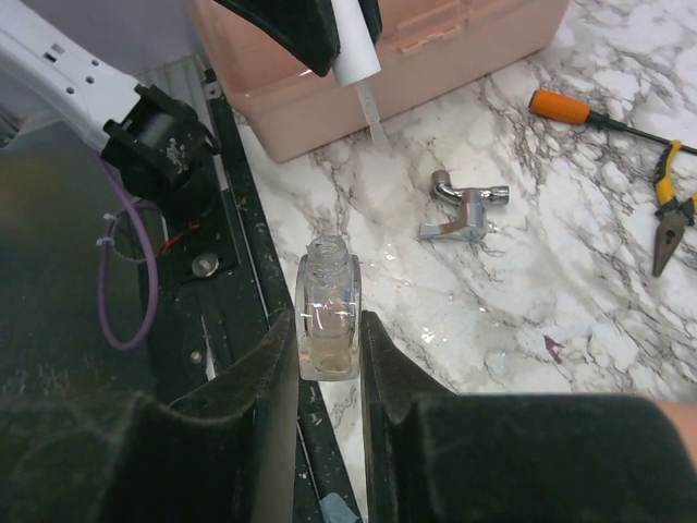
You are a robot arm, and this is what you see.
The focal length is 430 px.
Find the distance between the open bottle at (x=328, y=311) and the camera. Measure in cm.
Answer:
12.9
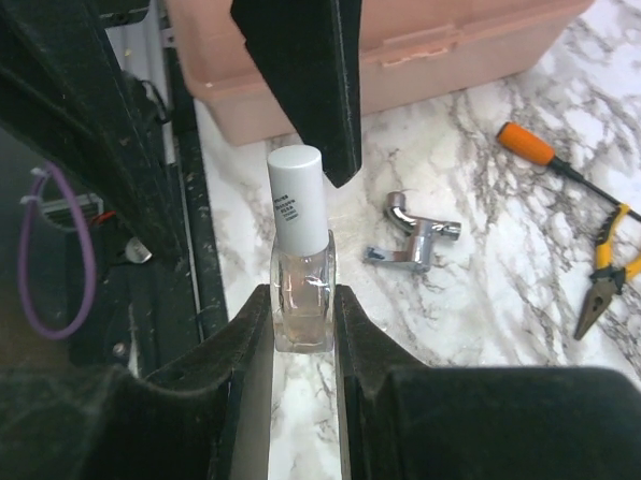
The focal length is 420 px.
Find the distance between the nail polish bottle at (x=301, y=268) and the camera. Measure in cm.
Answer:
13.1
